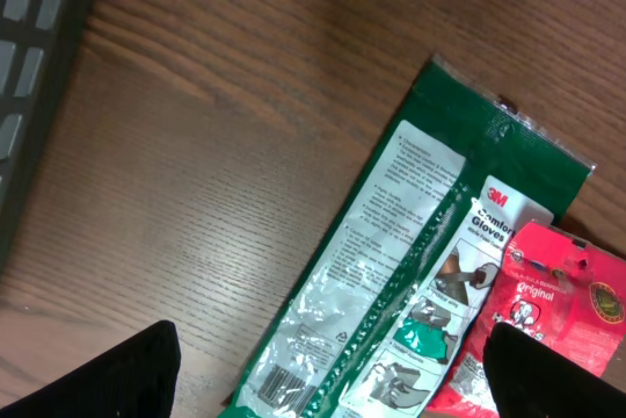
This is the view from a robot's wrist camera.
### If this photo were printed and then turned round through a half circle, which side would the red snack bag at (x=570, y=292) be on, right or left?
left

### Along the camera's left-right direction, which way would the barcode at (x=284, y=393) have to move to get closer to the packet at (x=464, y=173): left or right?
right

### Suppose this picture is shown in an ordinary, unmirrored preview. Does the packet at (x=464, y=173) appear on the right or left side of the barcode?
right

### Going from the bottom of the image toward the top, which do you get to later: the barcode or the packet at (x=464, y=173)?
the packet

